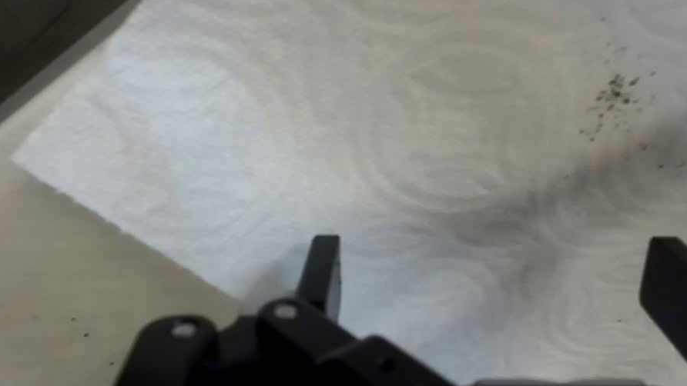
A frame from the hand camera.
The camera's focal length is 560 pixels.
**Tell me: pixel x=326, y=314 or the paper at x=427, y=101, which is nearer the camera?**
Pixel x=326, y=314, by the look of it.

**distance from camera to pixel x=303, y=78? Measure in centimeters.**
Approximately 14.9 cm.

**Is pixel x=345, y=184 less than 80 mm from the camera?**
no

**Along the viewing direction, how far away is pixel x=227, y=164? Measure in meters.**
Somewhere near 0.164 m.

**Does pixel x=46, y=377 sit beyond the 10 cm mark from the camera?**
yes

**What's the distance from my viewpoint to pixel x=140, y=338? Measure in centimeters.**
10.9 cm or so.

